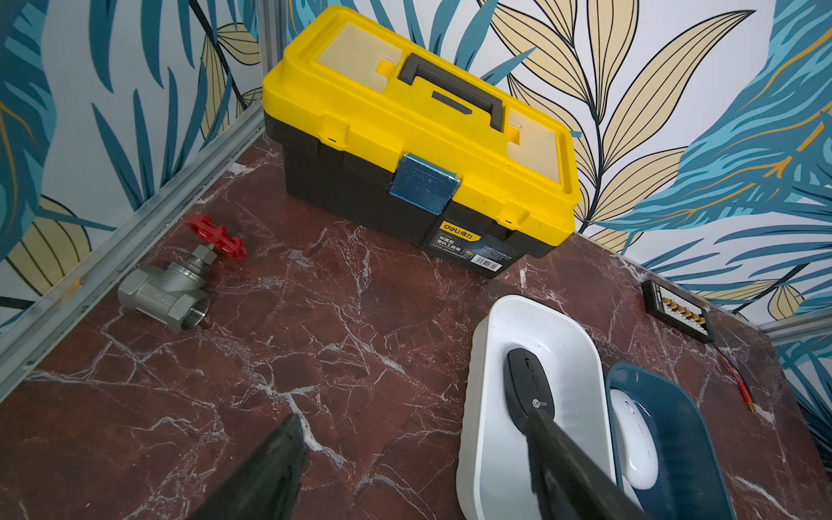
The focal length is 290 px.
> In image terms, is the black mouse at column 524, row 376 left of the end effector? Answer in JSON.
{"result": false}
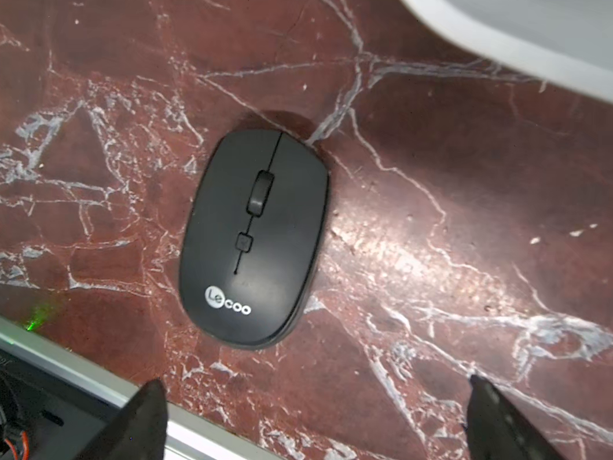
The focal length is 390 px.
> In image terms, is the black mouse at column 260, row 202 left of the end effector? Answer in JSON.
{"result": true}
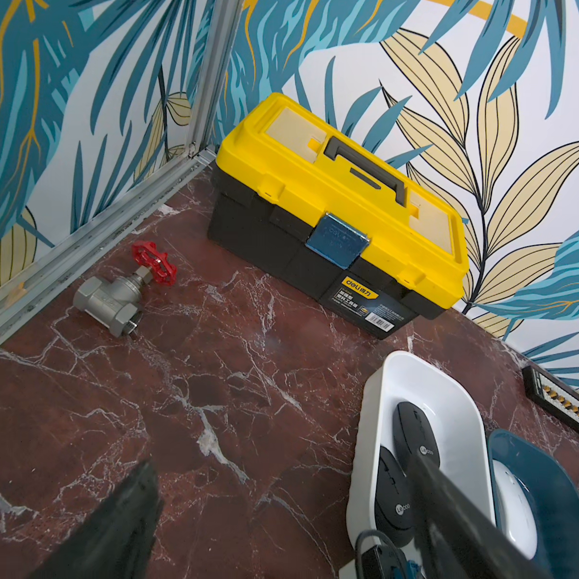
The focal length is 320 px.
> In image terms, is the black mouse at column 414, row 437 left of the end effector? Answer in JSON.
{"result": false}
